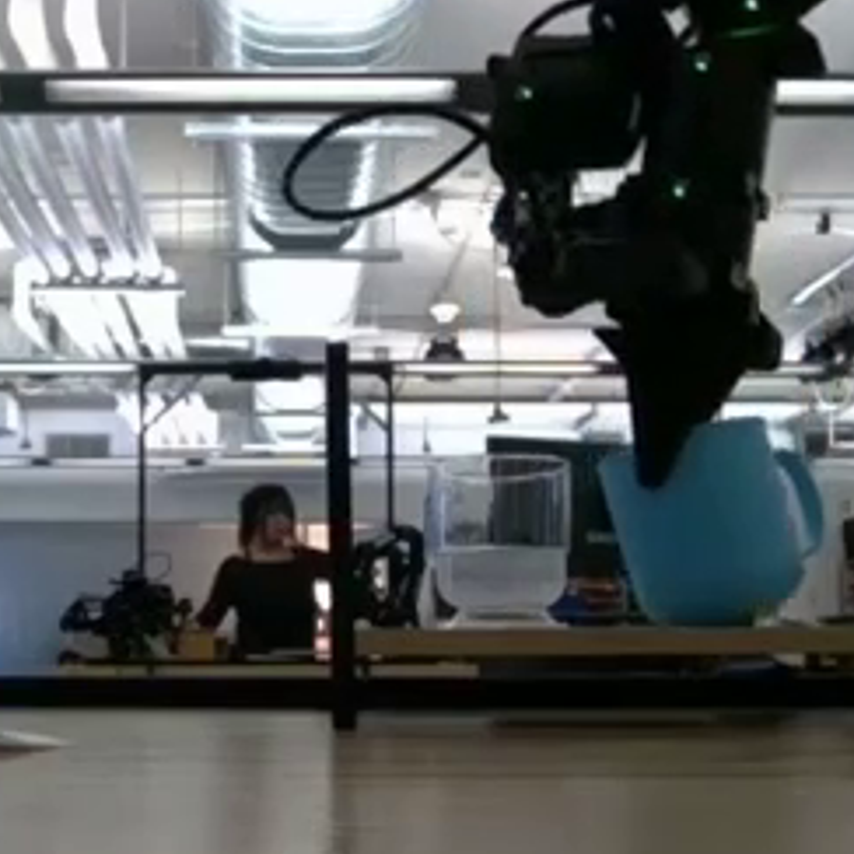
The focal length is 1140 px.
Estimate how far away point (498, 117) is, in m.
0.577
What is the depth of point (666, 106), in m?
0.534
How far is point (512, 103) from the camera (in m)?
0.572
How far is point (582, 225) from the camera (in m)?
0.551
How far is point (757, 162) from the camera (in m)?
0.534
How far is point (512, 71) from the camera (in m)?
0.578
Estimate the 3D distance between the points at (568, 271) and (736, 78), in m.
0.133
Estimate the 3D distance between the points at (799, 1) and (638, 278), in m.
0.194
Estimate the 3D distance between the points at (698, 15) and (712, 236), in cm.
11.0
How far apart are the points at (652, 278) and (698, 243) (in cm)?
7.5
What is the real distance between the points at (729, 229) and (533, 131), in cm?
11.1
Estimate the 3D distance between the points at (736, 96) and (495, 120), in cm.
11.5
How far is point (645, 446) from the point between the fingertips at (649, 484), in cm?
2.1
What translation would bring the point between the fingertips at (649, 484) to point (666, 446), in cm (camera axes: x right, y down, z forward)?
0.3, -1.8, -1.5
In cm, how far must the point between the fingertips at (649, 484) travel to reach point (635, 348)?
6.7
